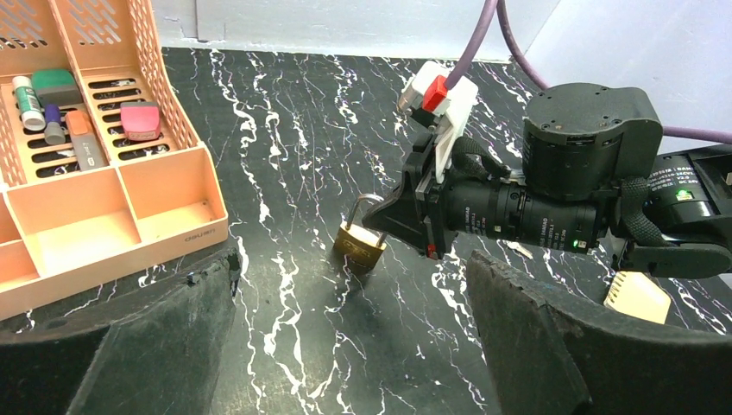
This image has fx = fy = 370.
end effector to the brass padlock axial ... 0.167 m
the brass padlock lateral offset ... right by 0.003 m
